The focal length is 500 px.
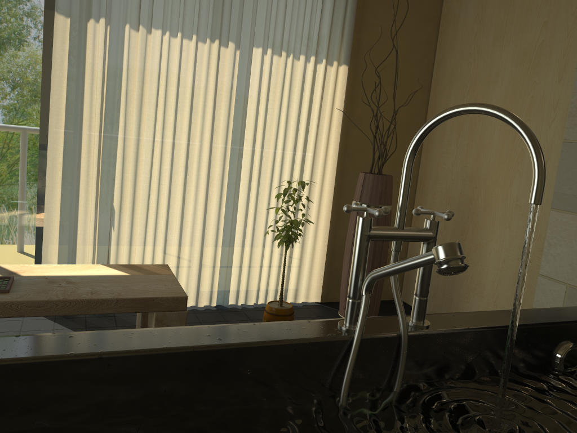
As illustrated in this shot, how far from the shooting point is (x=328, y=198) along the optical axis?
3366mm

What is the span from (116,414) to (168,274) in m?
1.65

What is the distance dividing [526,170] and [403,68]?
3.76 feet

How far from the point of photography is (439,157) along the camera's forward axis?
3461 mm

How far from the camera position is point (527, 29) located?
2824mm

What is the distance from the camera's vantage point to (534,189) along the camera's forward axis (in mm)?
828

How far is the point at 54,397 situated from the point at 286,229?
186 centimetres

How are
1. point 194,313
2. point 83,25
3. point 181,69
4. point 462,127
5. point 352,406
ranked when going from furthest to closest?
1. point 462,127
2. point 194,313
3. point 181,69
4. point 83,25
5. point 352,406

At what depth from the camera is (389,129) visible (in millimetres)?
2753

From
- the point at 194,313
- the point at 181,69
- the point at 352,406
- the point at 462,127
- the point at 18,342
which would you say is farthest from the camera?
the point at 462,127

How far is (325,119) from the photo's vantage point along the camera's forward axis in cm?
324

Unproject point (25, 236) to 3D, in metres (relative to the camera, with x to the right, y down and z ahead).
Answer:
(-1.51, 0.16, 2.87)

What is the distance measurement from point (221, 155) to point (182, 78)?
501mm

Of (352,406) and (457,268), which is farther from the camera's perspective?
(352,406)

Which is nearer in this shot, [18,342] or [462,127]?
[18,342]

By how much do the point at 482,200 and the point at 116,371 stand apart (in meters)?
2.74

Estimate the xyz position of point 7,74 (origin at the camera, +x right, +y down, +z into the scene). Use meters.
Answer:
(-1.52, -0.73, 2.70)

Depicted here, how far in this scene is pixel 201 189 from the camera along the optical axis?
301 cm

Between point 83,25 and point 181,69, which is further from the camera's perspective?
point 181,69

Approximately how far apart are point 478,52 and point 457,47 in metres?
0.21

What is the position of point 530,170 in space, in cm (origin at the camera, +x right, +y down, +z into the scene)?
(134, -21, 277)

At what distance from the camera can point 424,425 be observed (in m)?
0.88

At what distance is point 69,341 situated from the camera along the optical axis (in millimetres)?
806
